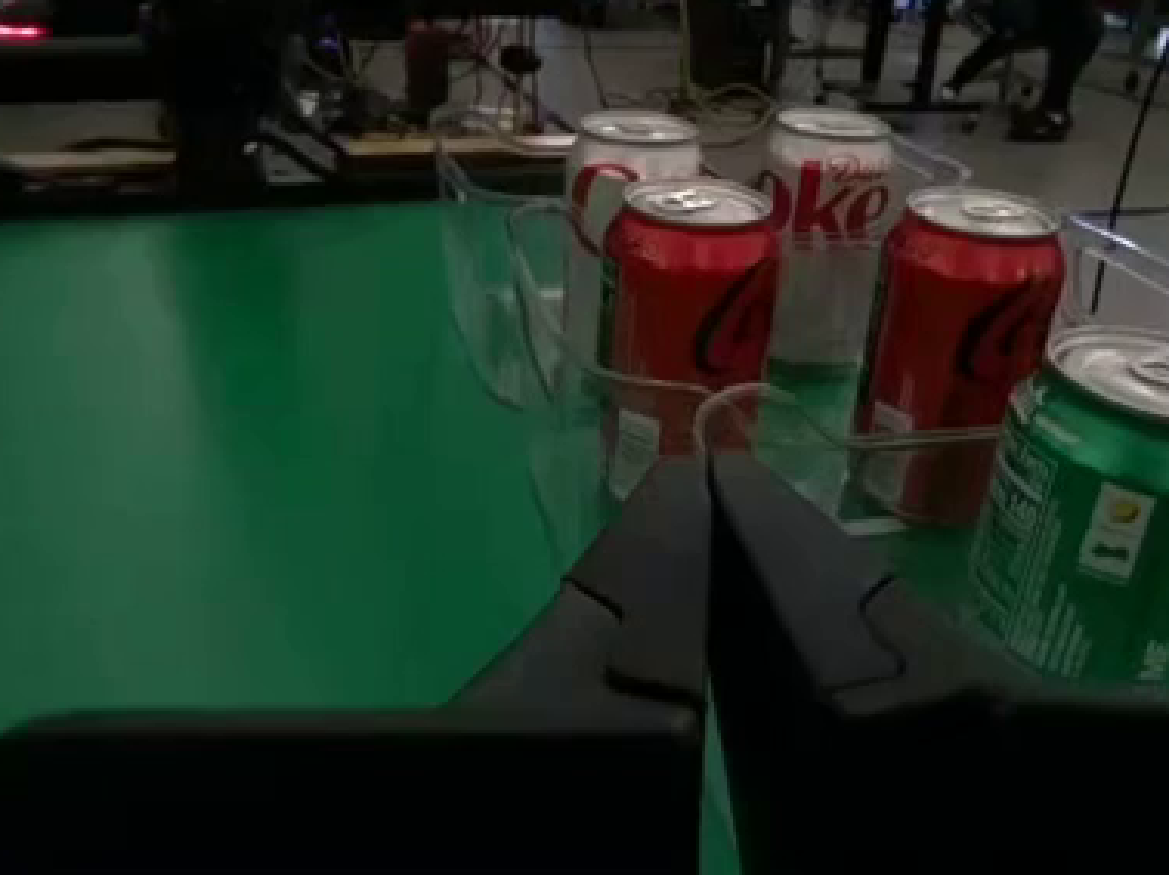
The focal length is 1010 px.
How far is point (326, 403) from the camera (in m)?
0.475
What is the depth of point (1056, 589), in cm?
24.4
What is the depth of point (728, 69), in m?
4.457
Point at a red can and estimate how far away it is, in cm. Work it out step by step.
Pixel: (691, 239)
Edge pixels: (600, 335), (767, 342)
Size in the image = √((767 - 600)² + (342 - 335)²) = 167 px
True size ≈ 6.0 cm
Depth = focal length × true size / size in the image = 1010 × 6.0 / 167 = 36.3 cm
